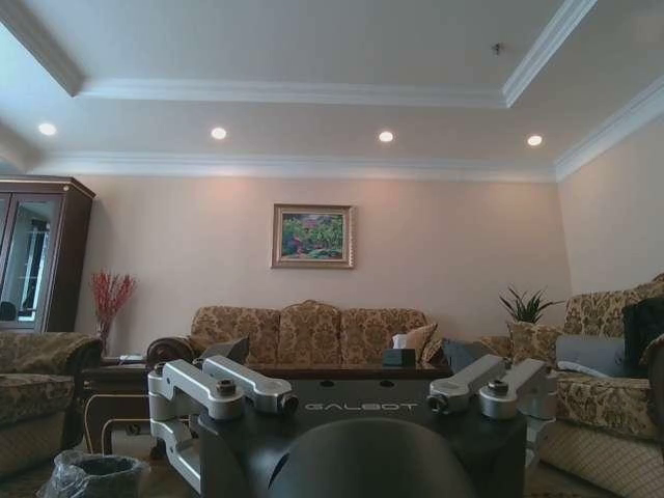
is point column 202, row 211 more distant from the lens than the bin at column 93, row 476
Answer: yes
Has point column 50, row 130 got more than 20 feet of space between it and the camera?
Answer: no
So how far away from us is point column 386, row 342 in this picture in feet?
Answer: approx. 11 feet
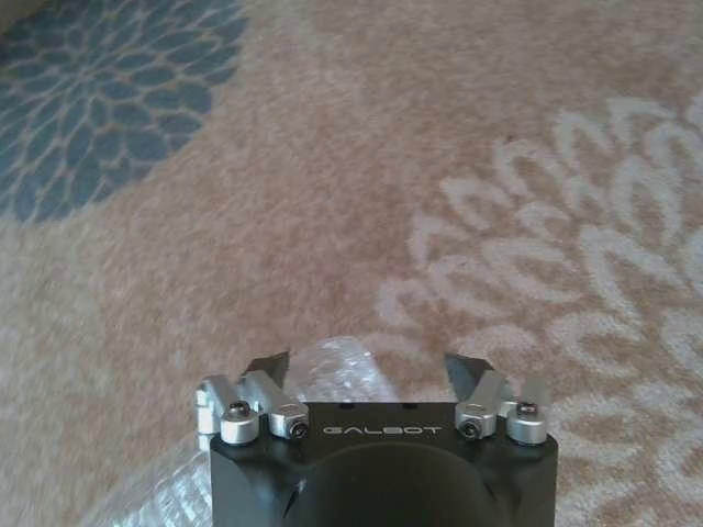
is point column 567, row 505 more distant from the lens than point column 179, row 160
Answer: no
Has point column 266, row 232 got more than 0.46 feet of space between it and the camera?
Answer: yes
So how far away from us is point column 386, row 204 in this picture in feet?
Answer: approx. 1 foot
